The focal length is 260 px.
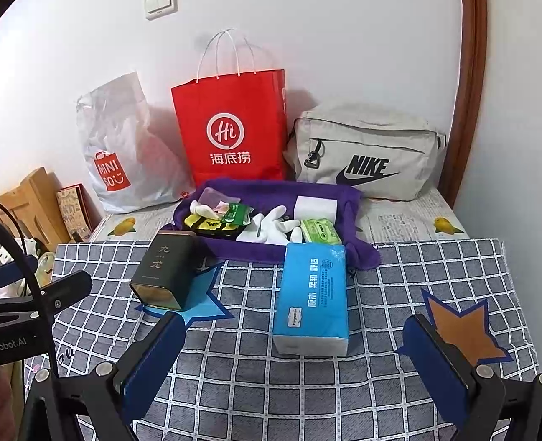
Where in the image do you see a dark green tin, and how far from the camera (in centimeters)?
(163, 273), 34.9 centimeters

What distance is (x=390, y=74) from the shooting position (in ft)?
1.755

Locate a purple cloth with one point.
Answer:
[272, 190]

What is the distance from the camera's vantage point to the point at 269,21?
0.488 meters

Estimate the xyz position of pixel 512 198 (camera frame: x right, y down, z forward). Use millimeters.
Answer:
(573, -69, 411)

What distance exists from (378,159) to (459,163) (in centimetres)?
33.9

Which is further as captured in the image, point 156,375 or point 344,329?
point 344,329

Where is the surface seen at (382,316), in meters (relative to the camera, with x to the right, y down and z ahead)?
(0.158, 0.136, 0.324)

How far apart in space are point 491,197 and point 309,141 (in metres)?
0.504

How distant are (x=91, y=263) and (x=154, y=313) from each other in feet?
0.764

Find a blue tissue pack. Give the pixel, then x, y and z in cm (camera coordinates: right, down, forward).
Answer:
(314, 297), at (5.2, 9.3, 29.9)

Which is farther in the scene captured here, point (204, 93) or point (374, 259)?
point (204, 93)

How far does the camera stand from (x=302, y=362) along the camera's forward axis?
0.935ft

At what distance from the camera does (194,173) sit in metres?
0.611

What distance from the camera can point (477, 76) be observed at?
43.3 centimetres

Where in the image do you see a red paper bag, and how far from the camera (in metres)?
[230,127], 0.520 metres

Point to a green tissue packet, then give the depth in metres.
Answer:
(320,230), 0.432 metres

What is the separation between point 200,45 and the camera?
529mm

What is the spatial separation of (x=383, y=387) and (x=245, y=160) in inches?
19.71

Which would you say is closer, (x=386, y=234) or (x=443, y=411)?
(x=443, y=411)

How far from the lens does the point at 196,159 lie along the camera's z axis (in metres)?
0.587

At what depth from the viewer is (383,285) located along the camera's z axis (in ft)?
1.196

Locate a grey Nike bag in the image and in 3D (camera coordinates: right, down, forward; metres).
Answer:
(365, 152), at (0.197, -0.147, 0.509)
